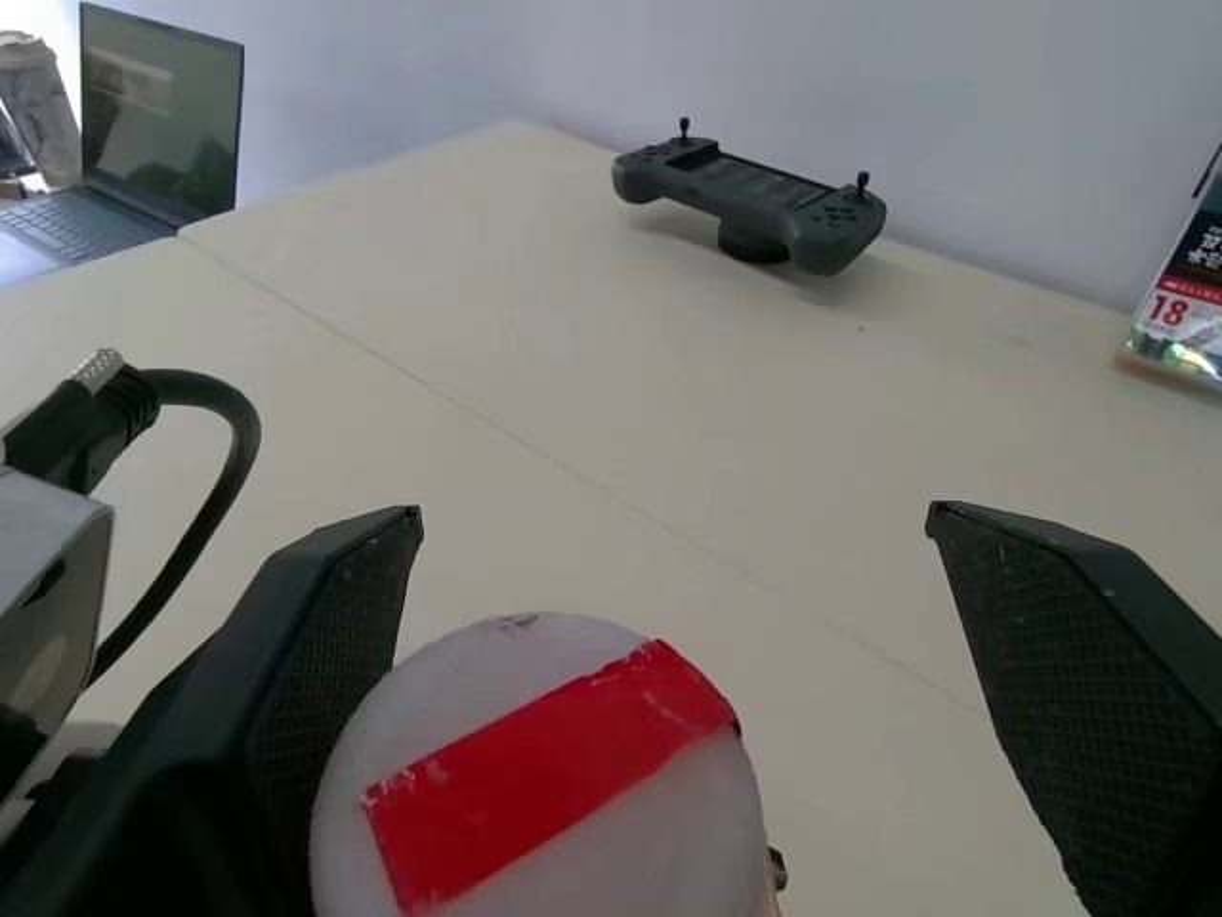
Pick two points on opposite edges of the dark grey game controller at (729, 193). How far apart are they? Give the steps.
Real span ≈ 20.5 cm
Opposite edges: (617, 160), (875, 237)
Span in the image = √((875 - 617)² + (237 - 160)²) = 269 px
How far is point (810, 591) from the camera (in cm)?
32.8
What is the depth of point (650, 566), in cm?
33.9
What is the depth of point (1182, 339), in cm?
44.5
